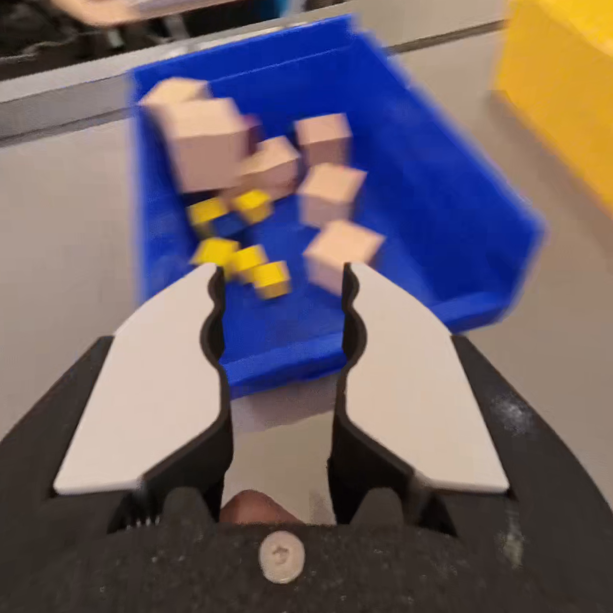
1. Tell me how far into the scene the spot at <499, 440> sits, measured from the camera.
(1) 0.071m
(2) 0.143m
(1)
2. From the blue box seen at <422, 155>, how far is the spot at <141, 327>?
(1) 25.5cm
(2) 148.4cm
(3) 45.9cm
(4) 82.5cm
(1)
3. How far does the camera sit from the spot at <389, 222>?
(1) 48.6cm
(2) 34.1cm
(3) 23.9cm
(2)
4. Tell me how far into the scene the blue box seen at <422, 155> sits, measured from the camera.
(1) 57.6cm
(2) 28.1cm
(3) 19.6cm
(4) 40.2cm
(2)
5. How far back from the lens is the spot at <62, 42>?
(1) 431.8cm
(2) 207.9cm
(2)
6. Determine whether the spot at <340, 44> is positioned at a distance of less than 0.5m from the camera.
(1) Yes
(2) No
(1)
